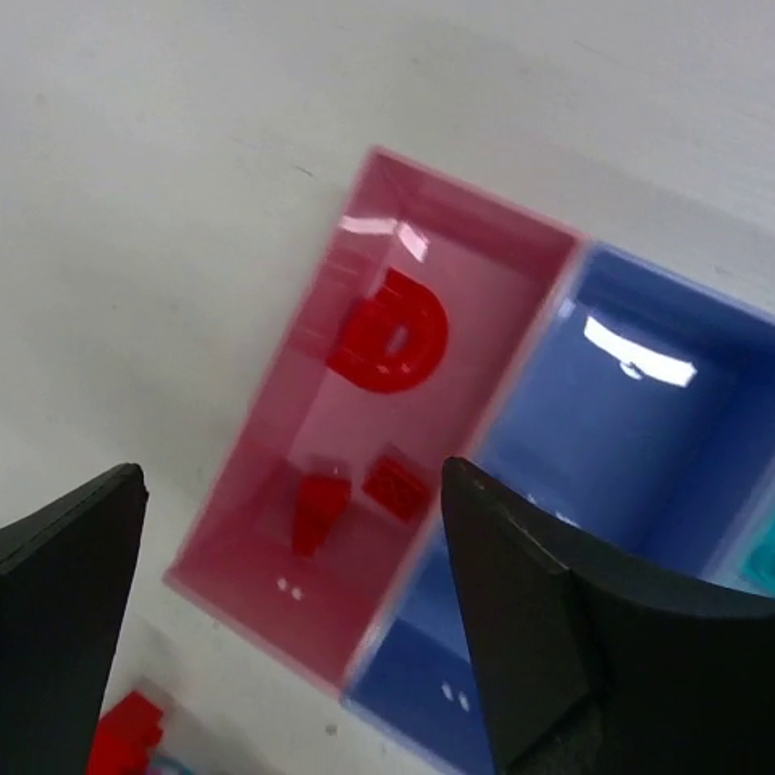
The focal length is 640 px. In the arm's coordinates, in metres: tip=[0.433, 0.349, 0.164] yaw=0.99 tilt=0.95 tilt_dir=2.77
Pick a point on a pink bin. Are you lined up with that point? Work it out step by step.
Pink bin: at (402, 394)
Where the gripper would land if lowered vertically: (386, 449)
Gap right in the picture ≈ 0.007 m
Gap up in the picture ≈ 0.024 m
Picture right, in the arm's axes = (cos(yaw), sin(yaw)) = (cos(0.99), sin(0.99)) = (0.549, 0.836)
Picture up, in the arm's axes = (-sin(yaw), cos(yaw)) = (-0.836, 0.549)
Move = gap right × picture right + gap up × picture up = 0.007 × (0.549, 0.836) + 0.024 × (-0.836, 0.549) = (-0.016, 0.019) m
New position = tip + move = (0.433, 0.349) + (-0.016, 0.019) = (0.417, 0.368) m
Length of the move = √((-0.016)² + 0.019²) = 0.025 m
Lined up (within 0.02 m)? 0.025 ≥ 0.02, so no
